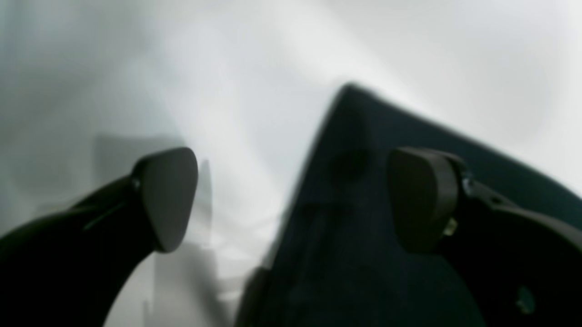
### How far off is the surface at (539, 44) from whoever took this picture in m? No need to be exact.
0.17

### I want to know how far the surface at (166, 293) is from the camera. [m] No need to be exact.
0.16

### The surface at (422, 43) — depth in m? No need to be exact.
0.17

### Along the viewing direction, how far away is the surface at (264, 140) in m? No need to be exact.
0.17

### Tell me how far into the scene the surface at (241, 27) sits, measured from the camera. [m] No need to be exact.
0.17

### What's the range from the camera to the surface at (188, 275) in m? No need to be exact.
0.16

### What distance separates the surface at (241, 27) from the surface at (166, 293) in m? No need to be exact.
0.18

